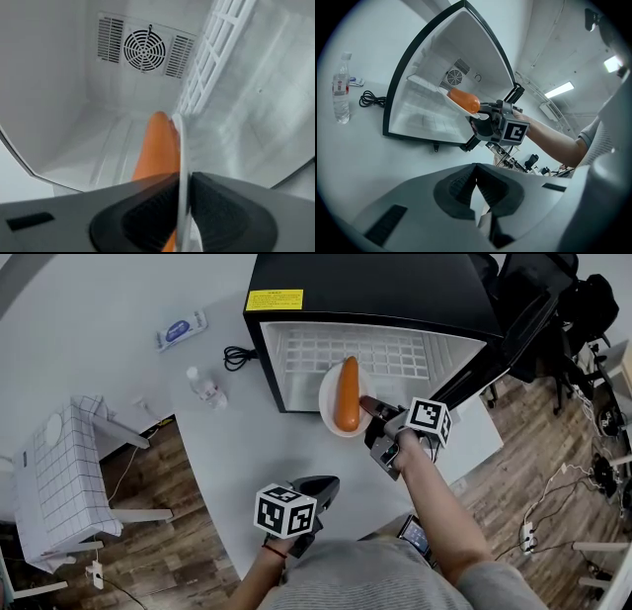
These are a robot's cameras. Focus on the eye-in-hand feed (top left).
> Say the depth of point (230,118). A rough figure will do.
about 352mm
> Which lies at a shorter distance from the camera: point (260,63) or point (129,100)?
point (260,63)
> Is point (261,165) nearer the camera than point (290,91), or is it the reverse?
point (290,91)
